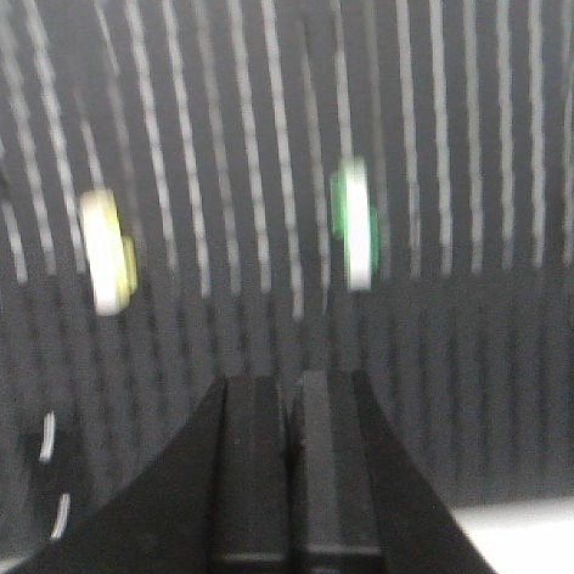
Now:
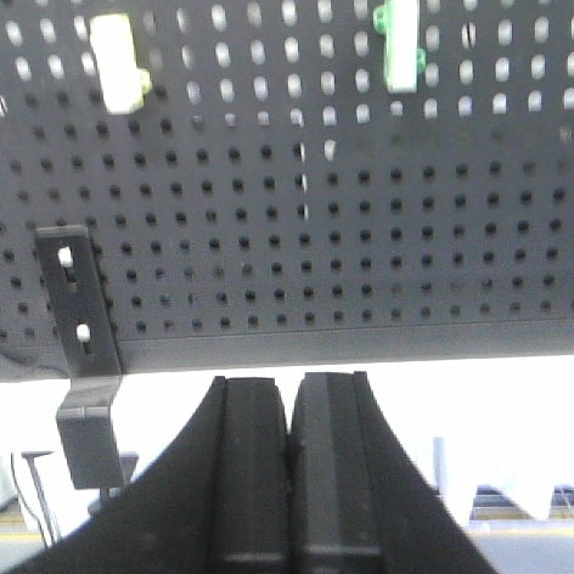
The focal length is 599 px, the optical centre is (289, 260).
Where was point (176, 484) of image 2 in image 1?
on the gripper
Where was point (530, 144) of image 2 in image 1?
[480, 329]
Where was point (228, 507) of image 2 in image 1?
on the gripper
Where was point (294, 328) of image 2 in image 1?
hidden
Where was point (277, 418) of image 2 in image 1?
on the gripper
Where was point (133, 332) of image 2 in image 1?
hidden
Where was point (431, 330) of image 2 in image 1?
hidden
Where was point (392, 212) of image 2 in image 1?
hidden
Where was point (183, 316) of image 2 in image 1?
hidden
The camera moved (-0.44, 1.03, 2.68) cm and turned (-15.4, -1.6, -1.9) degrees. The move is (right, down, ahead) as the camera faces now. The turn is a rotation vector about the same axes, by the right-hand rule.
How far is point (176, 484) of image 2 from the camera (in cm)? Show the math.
In image 1: it moves with the camera, so can't triangulate
Estimated depth ≈ 7.8 cm
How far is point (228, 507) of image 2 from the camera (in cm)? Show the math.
In image 1: it moves with the camera, so can't triangulate
Estimated depth ≈ 7.8 cm
